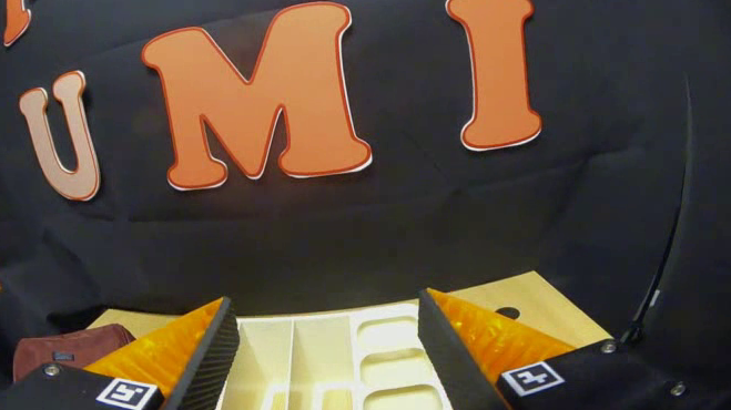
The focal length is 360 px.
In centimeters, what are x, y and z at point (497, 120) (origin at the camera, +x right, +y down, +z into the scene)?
(22.7, -15.2, 55.9)

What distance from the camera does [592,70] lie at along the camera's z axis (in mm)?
524

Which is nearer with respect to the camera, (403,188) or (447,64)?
(447,64)

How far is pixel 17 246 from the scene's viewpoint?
601 millimetres

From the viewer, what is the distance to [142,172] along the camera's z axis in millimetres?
571

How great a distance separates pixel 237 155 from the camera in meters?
0.558

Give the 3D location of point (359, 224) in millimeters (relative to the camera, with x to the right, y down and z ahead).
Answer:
(-9, 40, 642)

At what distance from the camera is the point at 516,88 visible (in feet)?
1.746

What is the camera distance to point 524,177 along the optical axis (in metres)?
0.624

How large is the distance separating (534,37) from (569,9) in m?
0.111

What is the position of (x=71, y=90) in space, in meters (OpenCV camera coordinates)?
(-0.565, -0.233, 0.484)

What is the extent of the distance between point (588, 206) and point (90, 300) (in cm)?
123.6

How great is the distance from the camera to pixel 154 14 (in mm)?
444

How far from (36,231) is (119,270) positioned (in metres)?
0.285

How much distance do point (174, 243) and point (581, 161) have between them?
83.1cm

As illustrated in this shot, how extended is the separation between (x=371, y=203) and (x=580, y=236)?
1.669ft

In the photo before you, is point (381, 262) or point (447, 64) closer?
point (447, 64)

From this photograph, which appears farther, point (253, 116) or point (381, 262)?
point (381, 262)

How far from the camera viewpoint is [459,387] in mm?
105

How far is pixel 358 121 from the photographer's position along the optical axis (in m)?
0.546

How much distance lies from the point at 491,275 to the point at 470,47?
0.534 m
